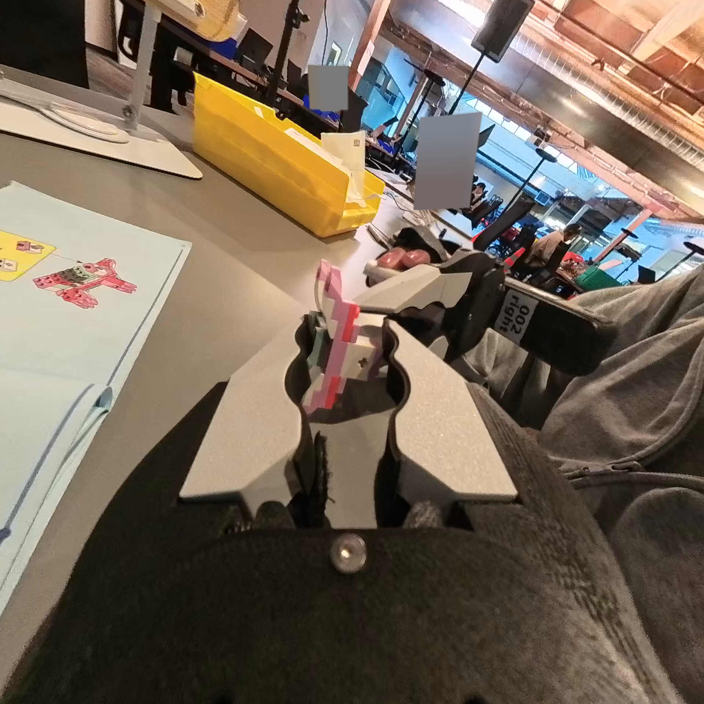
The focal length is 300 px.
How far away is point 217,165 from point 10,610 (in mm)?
568

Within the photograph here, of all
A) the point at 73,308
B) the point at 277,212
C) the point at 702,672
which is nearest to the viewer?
the point at 702,672

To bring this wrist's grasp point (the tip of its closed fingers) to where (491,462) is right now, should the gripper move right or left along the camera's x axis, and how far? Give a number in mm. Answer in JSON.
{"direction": "right", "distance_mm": 33}

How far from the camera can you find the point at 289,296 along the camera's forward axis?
0.307 m

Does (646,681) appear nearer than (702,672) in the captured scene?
Yes

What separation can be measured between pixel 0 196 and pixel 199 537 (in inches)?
12.29

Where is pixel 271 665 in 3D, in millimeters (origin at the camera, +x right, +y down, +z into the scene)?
(-11, 41, 39)

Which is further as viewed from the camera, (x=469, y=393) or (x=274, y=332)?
(x=274, y=332)

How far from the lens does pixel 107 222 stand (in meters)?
0.252

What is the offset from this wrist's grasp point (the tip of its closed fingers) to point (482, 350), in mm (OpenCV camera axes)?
(157, 14, 203)

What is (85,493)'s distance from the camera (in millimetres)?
120

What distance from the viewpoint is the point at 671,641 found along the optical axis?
12.6 centimetres

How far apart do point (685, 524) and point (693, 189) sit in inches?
280.09

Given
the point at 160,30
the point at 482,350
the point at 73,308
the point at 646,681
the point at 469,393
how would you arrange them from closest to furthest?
the point at 646,681, the point at 469,393, the point at 73,308, the point at 482,350, the point at 160,30

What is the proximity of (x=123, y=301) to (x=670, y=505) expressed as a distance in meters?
0.346

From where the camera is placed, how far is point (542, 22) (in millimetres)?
4132

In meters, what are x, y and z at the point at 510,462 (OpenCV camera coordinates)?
(0.037, 0.026, 0.070)

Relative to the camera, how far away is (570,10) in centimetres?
404.9

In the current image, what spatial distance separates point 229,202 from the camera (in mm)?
411

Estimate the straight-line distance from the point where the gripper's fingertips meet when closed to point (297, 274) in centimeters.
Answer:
22.4

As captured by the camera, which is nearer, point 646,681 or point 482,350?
point 646,681

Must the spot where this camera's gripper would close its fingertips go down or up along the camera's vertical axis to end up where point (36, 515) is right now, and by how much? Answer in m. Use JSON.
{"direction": "down", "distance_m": 0.069}

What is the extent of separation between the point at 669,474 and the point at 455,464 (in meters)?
0.189

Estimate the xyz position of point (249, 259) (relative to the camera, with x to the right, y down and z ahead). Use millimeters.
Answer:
(-112, -102, 323)

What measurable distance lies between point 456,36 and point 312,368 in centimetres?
684.5

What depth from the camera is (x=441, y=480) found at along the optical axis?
6.6cm

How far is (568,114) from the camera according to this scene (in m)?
4.610
